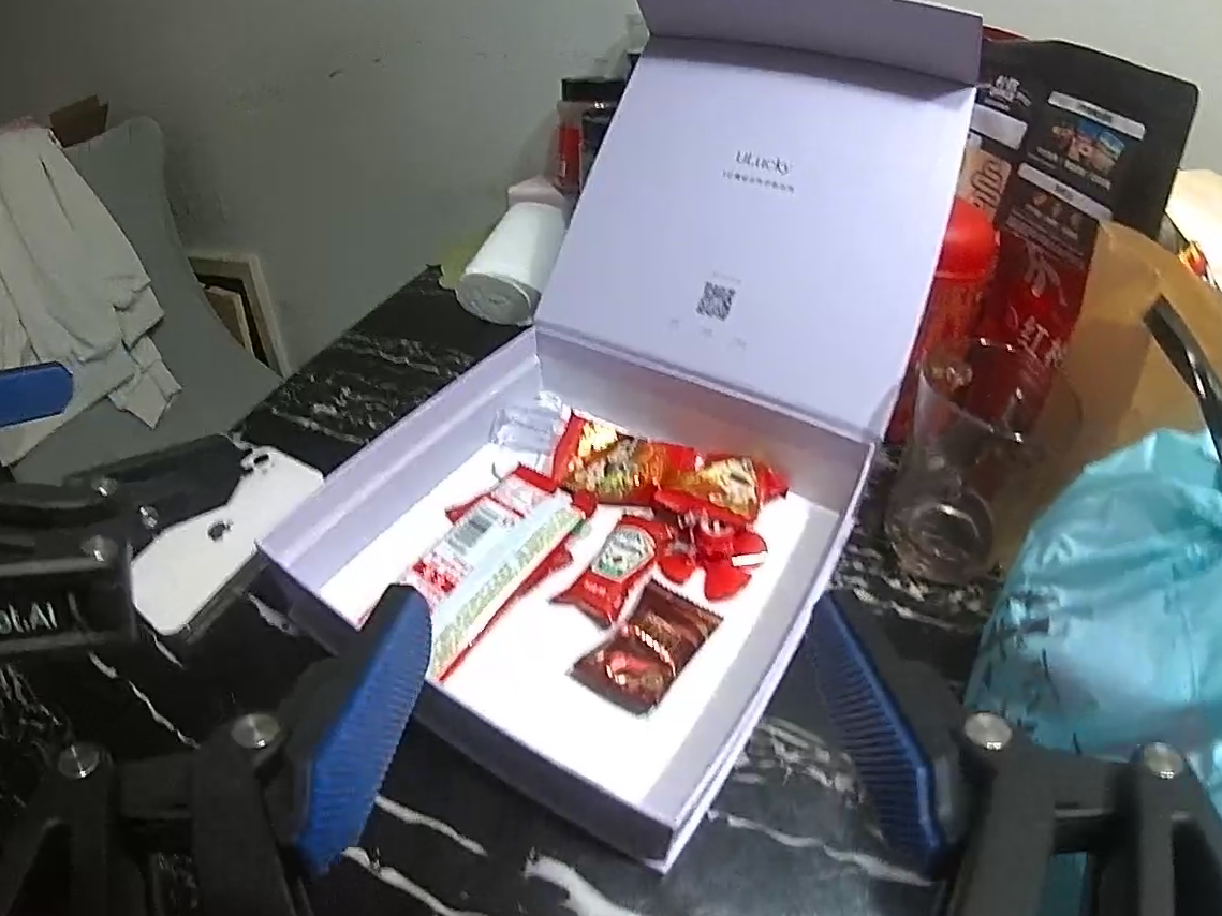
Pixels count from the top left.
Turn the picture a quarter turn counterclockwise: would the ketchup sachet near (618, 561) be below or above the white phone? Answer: above
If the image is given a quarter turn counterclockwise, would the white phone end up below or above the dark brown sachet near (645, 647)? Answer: below
